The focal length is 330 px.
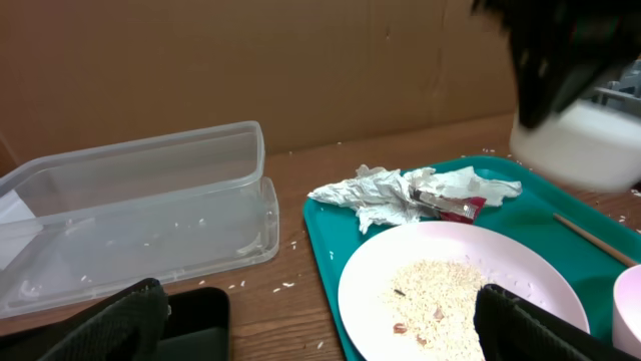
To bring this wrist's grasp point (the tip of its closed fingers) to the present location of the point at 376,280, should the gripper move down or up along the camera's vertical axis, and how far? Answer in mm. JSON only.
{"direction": "down", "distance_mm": 57}

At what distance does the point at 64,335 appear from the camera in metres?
0.061

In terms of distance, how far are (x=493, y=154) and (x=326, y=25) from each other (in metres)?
0.339

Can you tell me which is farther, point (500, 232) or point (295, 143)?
point (295, 143)

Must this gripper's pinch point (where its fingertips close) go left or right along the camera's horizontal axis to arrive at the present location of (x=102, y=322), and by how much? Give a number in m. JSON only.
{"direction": "left", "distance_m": 0.046}

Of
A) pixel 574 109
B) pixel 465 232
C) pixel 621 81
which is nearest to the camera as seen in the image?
pixel 574 109

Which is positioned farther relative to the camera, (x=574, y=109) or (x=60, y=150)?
(x=60, y=150)

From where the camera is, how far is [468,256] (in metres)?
0.315

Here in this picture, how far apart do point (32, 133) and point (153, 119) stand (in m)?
0.193

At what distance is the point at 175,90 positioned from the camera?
53.4cm

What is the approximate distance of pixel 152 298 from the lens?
89 mm

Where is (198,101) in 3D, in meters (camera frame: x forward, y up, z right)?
(0.548, 0.135, -0.207)

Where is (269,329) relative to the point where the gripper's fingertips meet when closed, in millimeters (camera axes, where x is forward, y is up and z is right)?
(190, -96, -45)

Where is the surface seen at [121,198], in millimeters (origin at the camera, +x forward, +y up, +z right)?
(465, -23, -288)

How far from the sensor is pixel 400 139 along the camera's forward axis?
602 mm

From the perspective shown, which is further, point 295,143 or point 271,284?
point 295,143

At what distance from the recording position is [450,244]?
327mm

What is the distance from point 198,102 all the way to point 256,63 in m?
0.119

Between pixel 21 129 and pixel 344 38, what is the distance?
1.796 feet

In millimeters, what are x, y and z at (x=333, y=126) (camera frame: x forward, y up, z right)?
(609, 102, 21)

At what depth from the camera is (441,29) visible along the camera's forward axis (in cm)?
56.1

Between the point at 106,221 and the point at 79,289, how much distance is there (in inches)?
4.11

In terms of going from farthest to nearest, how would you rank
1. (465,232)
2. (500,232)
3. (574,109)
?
1. (500,232)
2. (465,232)
3. (574,109)

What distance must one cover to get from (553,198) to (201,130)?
1.489ft

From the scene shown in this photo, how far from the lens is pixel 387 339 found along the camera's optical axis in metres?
0.254

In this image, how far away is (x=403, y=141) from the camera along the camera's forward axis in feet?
1.958

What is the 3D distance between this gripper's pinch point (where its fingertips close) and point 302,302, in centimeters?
22.7
